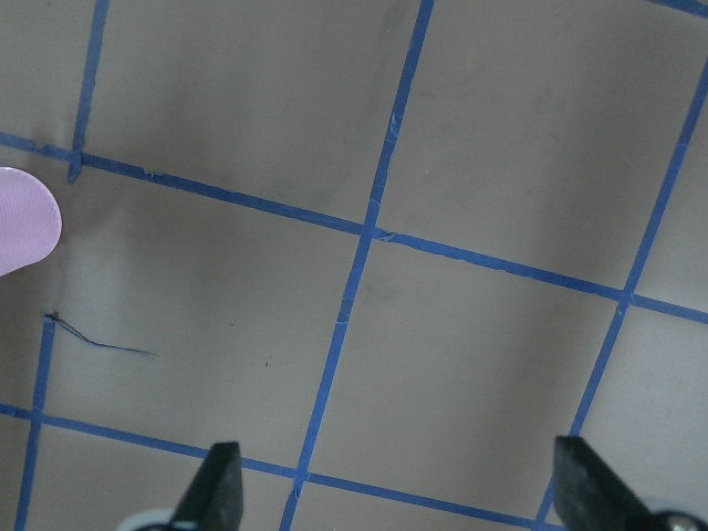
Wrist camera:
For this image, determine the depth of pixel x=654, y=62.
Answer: around 415 millimeters
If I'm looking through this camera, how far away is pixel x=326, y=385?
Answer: around 468 millimeters
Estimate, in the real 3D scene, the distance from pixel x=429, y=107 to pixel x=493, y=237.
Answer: around 122 millimeters
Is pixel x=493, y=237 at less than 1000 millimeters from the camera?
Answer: yes
